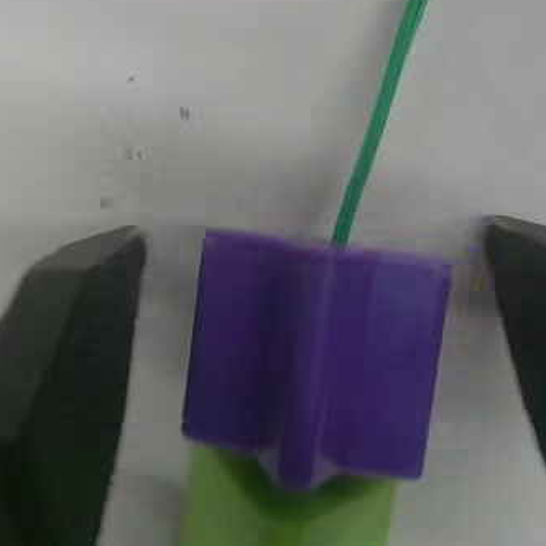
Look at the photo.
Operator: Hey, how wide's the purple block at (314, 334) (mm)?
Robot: 31
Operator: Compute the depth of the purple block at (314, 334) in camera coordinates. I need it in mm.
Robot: 75
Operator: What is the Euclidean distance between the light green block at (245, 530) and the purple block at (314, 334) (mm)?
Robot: 30
